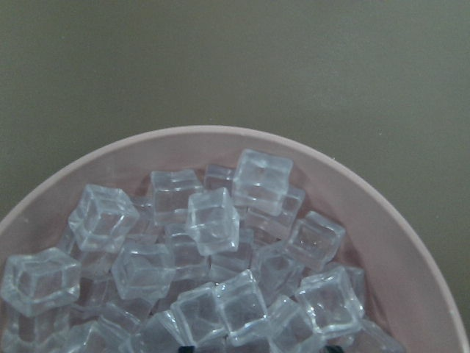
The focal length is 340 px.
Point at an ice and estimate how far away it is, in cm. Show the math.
Location: (41, 282)
Endpoints: (35, 254), (45, 310)
Size in pixels = √((45 − 35)² + (310 − 254)²) = 57 px
Actual size ≈ 2.4 cm
Distance from the camera = focal length × actual size / size in pixels = 340 × 2.4 / 57 = 14.3 cm
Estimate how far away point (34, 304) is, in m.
0.143
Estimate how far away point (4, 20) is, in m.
0.278
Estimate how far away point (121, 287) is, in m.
0.164
